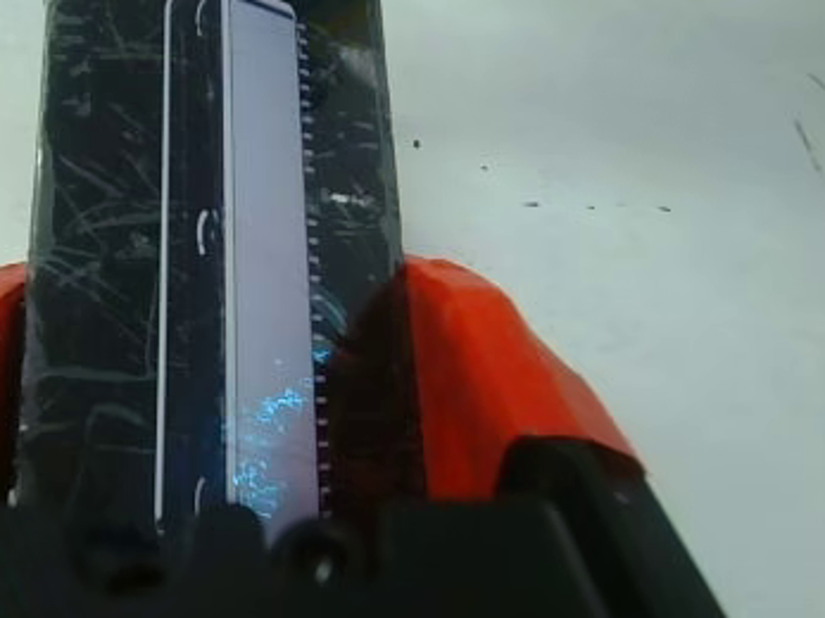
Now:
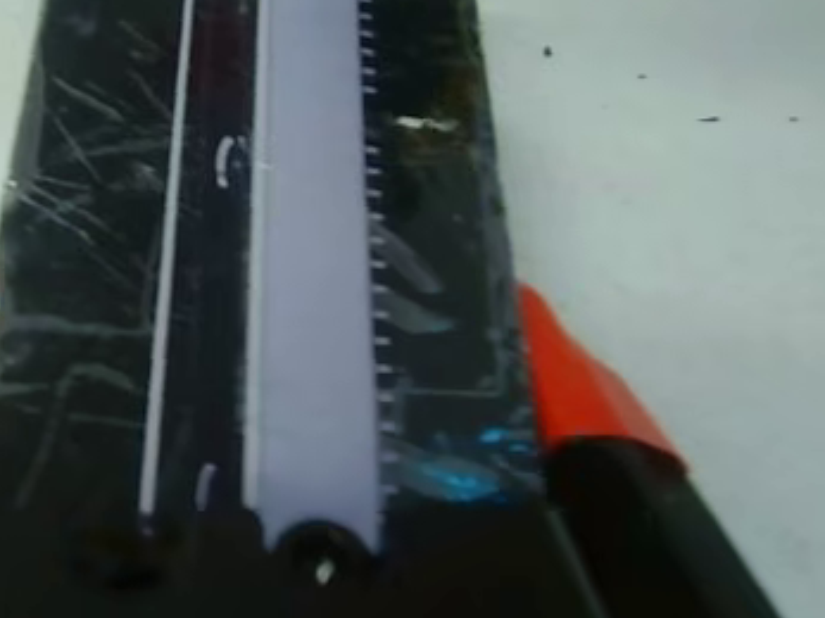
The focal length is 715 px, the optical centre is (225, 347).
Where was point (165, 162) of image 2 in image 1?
[156, 232]
